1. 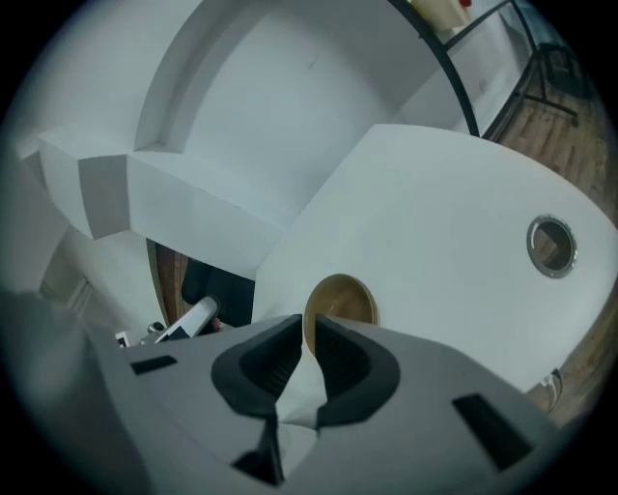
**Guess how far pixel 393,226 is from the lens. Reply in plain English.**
Pixel 393,226 lies at roughly 21.4 centimeters from the camera.

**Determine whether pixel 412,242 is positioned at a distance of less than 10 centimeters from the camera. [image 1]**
No.

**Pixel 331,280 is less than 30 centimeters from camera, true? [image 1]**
Yes.

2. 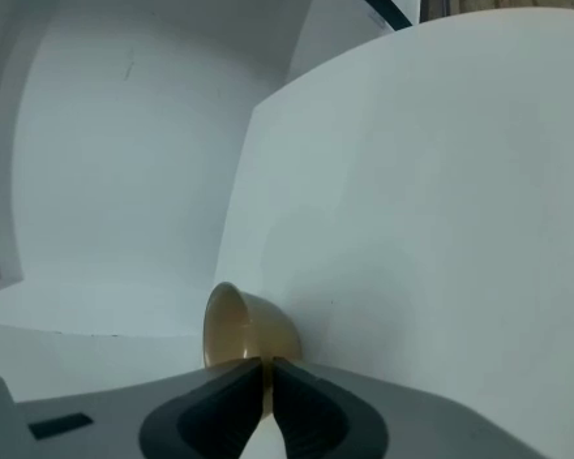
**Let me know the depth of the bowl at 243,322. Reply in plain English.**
The z-distance from the camera to the bowl at 243,322 is 15.6 centimeters.

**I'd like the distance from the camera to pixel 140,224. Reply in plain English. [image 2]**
Pixel 140,224 sits 43.0 centimeters from the camera.

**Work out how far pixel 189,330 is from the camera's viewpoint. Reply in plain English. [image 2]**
The camera sees pixel 189,330 at a depth of 40.2 centimeters.

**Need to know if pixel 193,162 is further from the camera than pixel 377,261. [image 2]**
Yes.

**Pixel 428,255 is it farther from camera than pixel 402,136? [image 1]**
No.

